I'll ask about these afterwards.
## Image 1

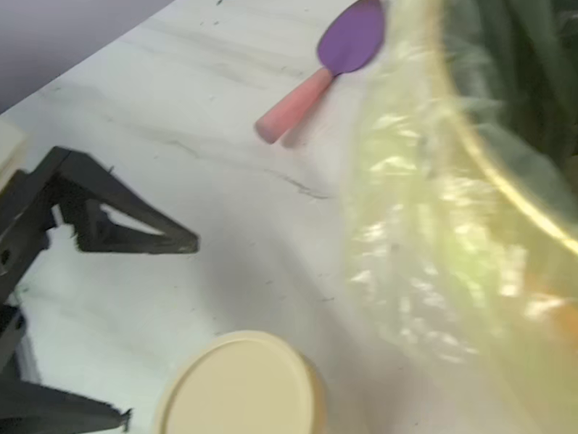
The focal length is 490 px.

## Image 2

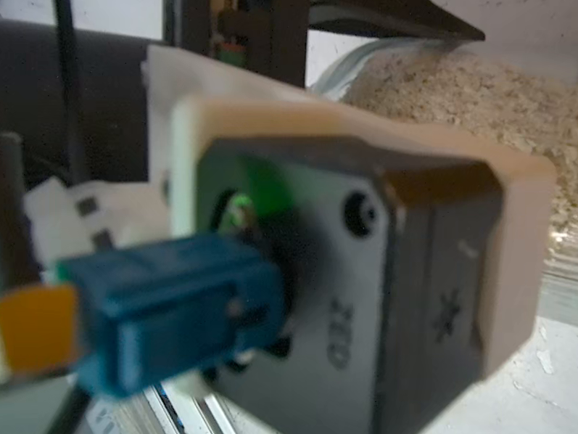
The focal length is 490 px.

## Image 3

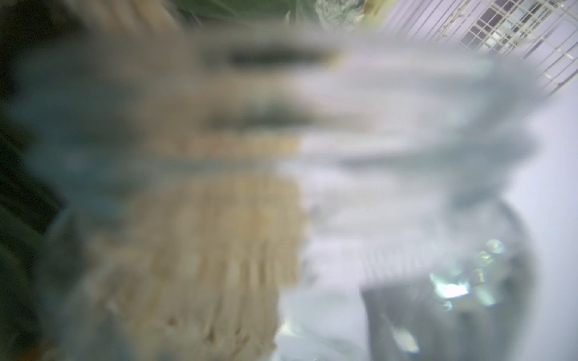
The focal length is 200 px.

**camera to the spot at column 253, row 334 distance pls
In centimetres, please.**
Around 8.4cm

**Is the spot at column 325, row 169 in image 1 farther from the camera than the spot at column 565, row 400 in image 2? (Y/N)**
Y

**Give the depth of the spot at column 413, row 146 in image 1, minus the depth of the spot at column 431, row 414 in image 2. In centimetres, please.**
7.4cm

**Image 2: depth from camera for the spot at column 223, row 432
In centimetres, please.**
Around 33.1cm

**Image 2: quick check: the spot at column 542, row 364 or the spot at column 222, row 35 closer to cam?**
The spot at column 222, row 35

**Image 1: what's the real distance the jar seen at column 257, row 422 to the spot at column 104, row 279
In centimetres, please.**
Around 32.1cm

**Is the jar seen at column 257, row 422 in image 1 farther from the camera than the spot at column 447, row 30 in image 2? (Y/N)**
Y

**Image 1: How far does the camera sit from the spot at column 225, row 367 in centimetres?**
Around 26.7cm

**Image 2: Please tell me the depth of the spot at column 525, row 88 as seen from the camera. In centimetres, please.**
Around 12.4cm

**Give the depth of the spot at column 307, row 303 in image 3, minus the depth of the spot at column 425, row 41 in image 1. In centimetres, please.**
-5.0cm

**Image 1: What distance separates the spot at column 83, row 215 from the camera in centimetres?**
Around 33.0cm

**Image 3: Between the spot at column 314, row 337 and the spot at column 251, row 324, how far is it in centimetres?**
Around 3.5cm

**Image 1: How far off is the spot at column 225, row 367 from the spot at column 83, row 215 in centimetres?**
Around 12.8cm

